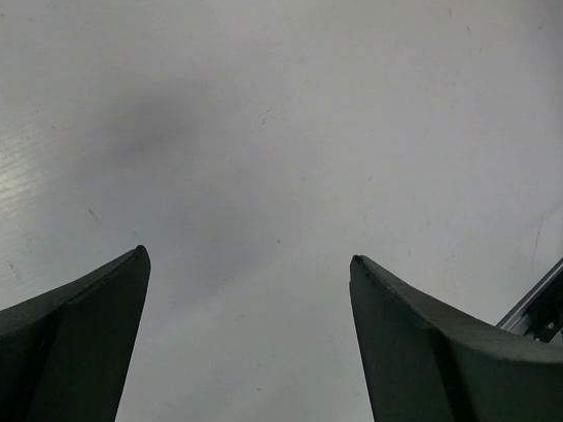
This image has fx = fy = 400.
- So how far away from us is the surface at [304, 244] in this picture?
A. 39.4cm B. 89.7cm C. 59.5cm
- A
- Tell me how far into the scene the surface at [206, 286] sits, measured from the camera.
A. 60.4cm B. 34.8cm
- B
- What distance is the surface at [170, 359] from the camera at?
A. 72.3cm B. 33.7cm
- B
- Give an estimate of the distance between the surface at [304, 244] and the surface at [191, 204].
A. 12.0cm B. 35.6cm C. 24.8cm D. 17.2cm
- A
